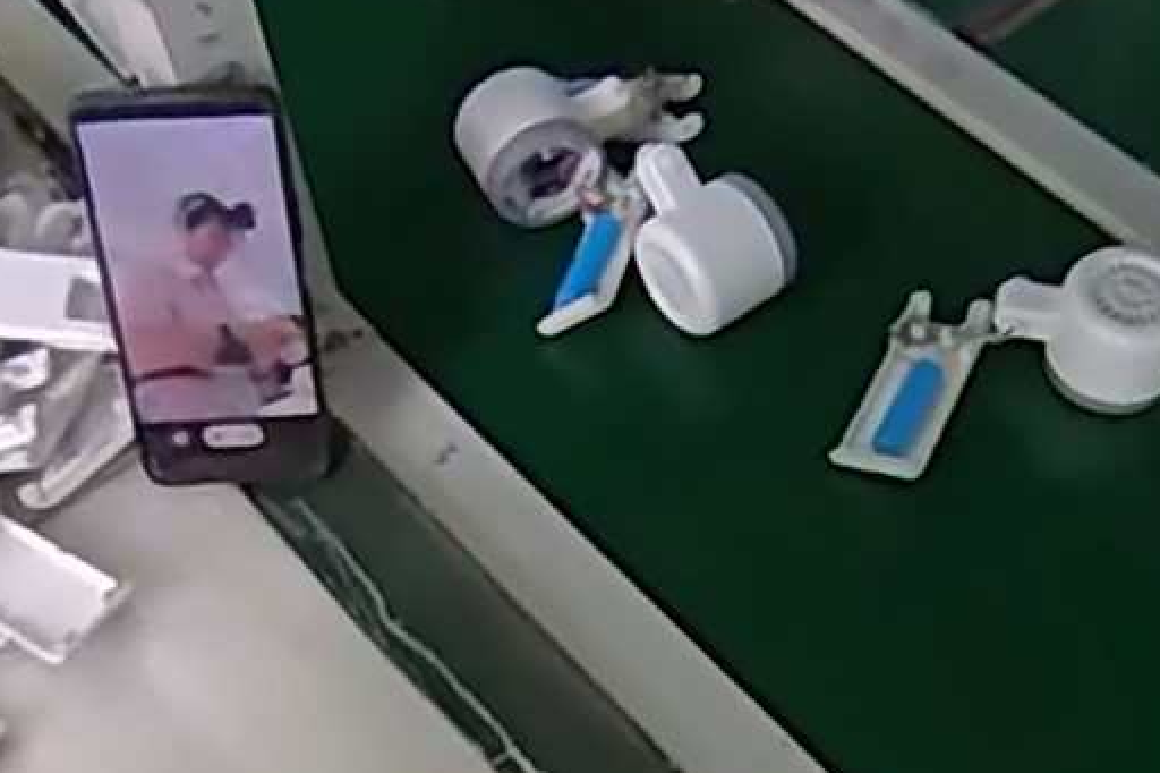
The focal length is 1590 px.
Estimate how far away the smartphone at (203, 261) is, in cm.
63.1
